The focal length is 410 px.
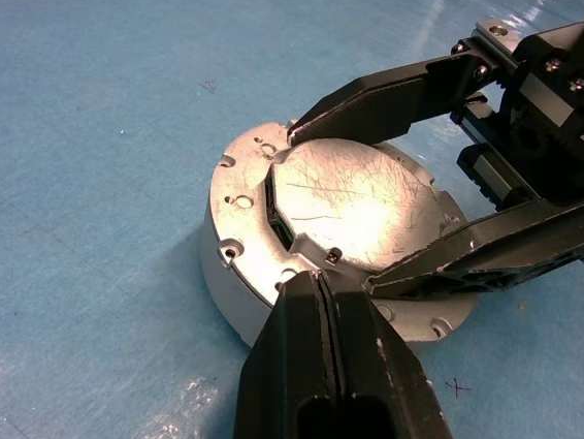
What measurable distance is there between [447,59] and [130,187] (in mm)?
128

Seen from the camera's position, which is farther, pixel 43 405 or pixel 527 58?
pixel 527 58

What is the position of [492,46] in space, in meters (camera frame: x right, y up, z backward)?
(0.068, 0.058, -0.140)

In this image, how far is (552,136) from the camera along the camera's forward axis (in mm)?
131

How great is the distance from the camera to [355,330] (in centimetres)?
7.1

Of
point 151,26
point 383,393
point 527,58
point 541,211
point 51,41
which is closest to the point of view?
point 383,393

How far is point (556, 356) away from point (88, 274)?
0.185 metres

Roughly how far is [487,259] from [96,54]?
0.221 metres

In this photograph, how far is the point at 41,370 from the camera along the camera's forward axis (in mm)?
113

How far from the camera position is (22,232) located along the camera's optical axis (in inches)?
5.48

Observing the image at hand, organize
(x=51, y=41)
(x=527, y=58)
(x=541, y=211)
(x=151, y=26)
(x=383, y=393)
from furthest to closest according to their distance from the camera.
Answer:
(x=151, y=26) → (x=51, y=41) → (x=527, y=58) → (x=541, y=211) → (x=383, y=393)

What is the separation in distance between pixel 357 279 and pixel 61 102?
0.164 m

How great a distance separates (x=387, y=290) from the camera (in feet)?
0.361

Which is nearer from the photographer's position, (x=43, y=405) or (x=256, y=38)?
(x=43, y=405)

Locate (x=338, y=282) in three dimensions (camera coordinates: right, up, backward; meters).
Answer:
(0.010, -0.014, -0.089)

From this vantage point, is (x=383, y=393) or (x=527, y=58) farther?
(x=527, y=58)

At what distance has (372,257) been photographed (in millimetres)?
116

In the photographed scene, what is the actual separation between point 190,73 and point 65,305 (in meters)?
0.156

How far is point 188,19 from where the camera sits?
273 mm

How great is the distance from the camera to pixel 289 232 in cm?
11.8

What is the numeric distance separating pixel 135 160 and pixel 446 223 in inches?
5.03

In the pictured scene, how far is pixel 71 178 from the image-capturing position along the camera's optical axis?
0.526ft

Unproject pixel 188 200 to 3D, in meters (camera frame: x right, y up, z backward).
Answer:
(-0.043, 0.008, -0.169)
